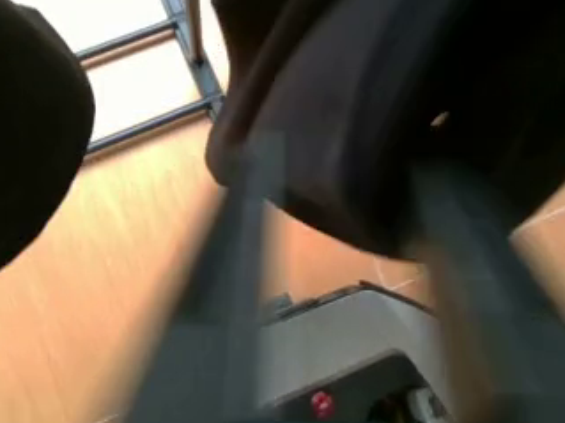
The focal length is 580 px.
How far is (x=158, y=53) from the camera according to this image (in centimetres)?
106.0

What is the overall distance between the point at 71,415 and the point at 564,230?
0.966 meters

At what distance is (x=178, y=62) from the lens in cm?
106.1

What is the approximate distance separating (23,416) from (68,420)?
7.2cm

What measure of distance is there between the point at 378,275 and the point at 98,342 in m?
0.509

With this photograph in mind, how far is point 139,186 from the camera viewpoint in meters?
1.043

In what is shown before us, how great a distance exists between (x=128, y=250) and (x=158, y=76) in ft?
1.048

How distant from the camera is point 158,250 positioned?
1.040 meters

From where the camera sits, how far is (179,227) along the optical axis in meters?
1.054

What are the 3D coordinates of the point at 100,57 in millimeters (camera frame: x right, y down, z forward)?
(-332, -282, 1048)

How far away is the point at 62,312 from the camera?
40.00 inches

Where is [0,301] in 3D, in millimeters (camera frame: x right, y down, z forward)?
(-478, 152, 1005)

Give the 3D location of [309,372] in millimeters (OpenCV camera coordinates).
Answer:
(37, 219, 806)

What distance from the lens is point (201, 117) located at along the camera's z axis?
41.88 inches

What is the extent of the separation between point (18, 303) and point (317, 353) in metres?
0.537

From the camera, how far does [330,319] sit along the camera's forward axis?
823mm

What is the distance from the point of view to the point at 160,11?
3.485 feet

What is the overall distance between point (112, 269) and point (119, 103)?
0.298 m
